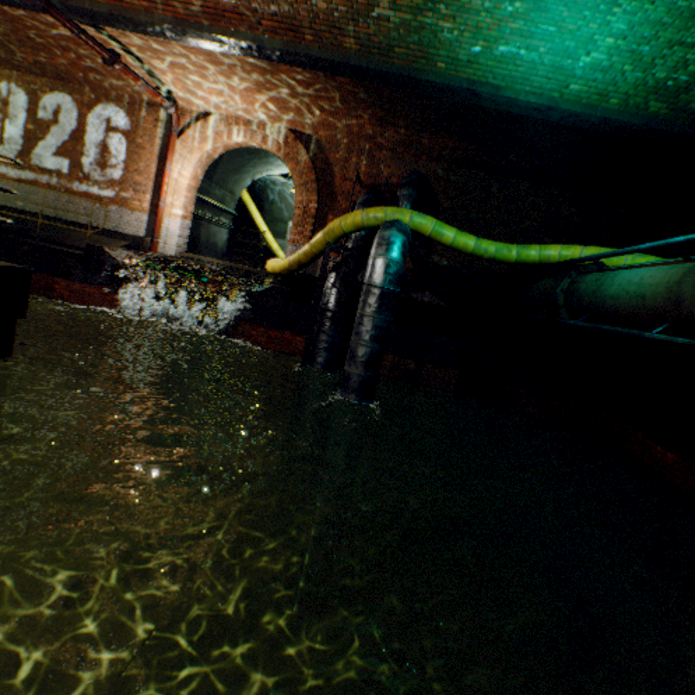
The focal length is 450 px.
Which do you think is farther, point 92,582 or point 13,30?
point 13,30

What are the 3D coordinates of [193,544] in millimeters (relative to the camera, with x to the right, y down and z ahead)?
(-3083, 3964, 9343)

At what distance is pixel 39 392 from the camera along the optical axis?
38.4 feet

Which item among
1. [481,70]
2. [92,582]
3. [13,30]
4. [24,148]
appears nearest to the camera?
[481,70]

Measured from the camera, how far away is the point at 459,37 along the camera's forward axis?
6371 mm

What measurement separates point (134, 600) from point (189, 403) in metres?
4.74

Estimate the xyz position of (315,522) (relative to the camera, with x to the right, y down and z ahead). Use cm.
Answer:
(-56, 309, 807)

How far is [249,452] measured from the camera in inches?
442

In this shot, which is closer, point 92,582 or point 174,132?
point 92,582

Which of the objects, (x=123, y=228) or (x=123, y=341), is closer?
(x=123, y=341)

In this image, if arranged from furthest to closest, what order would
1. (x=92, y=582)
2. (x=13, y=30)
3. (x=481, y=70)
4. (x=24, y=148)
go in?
(x=24, y=148), (x=13, y=30), (x=92, y=582), (x=481, y=70)

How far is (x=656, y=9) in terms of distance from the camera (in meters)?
5.06

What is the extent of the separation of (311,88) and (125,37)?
3921 mm

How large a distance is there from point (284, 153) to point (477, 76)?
22.1 ft

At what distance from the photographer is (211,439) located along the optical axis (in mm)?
11306

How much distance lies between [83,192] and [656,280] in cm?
1443

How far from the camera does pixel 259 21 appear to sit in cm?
716

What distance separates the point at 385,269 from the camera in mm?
7329

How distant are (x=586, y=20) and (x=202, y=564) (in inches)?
426

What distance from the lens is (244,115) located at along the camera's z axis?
40.0 ft

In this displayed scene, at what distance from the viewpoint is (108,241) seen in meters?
13.0

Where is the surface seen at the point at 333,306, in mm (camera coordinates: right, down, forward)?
(-284, -873, 9513)

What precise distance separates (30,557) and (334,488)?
5071 millimetres
